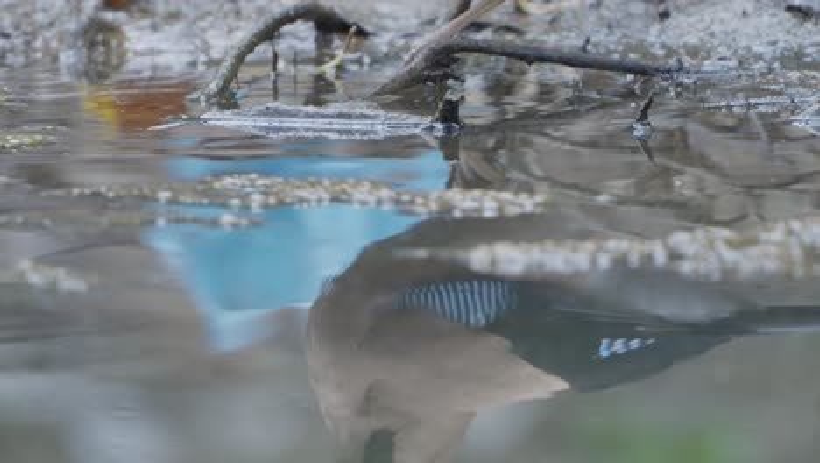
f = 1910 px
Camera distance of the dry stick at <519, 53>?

78.6 centimetres

